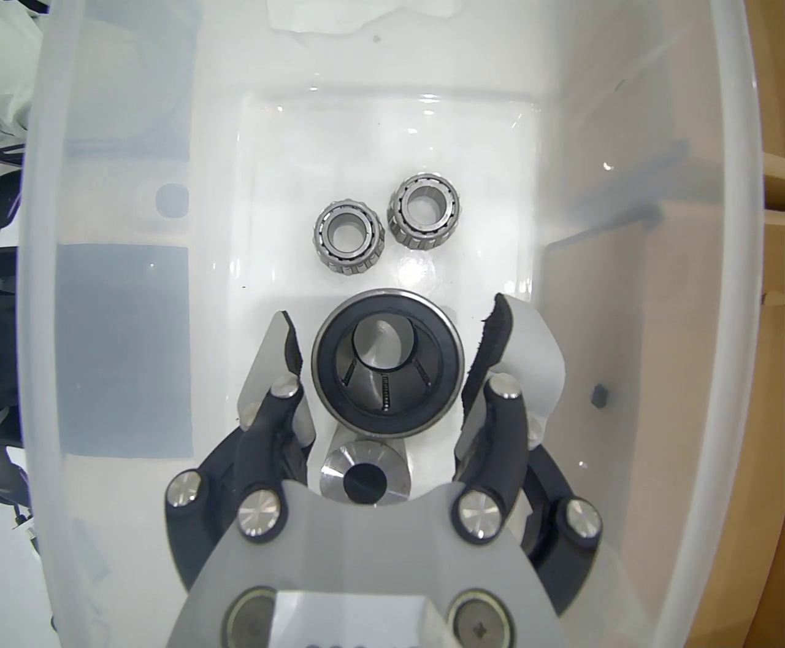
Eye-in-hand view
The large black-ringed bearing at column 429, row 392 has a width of 2 inches.
